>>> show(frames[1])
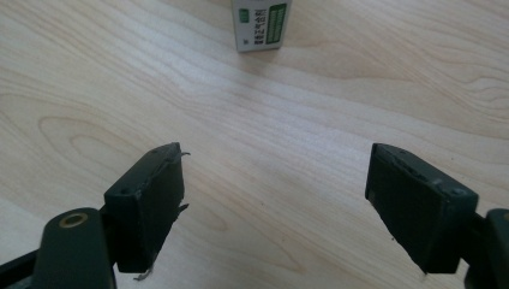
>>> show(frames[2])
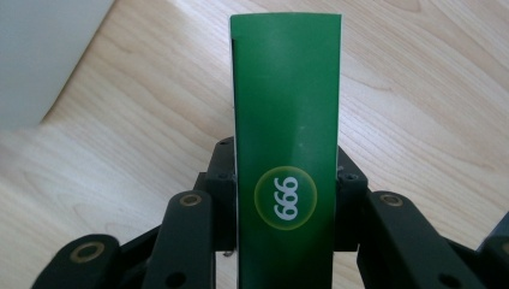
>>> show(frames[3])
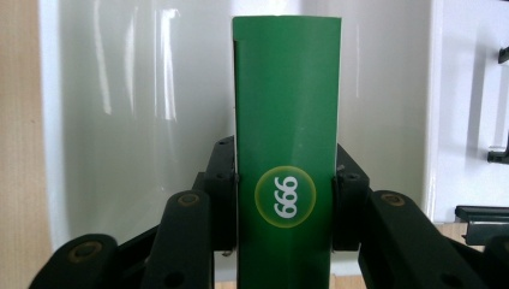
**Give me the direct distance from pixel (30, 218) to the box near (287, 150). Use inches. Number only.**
10.2

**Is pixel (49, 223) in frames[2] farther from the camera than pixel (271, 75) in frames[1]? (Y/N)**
Y

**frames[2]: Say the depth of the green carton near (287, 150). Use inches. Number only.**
2.8

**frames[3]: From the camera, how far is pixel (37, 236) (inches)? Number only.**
8.9

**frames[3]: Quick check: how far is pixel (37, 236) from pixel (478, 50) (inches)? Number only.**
17.0

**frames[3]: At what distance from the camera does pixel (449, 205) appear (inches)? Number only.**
9.7

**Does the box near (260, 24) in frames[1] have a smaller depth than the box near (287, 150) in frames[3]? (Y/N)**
N

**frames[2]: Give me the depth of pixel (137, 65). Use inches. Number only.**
7.9

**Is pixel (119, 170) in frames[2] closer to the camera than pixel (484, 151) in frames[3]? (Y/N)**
Y

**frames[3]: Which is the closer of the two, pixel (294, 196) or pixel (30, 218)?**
pixel (294, 196)

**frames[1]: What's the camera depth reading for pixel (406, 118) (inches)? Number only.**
6.4

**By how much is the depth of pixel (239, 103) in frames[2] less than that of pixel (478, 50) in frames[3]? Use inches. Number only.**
6.7

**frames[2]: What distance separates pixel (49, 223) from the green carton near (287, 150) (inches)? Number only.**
9.3

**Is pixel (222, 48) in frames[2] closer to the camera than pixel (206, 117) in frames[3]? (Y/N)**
Y

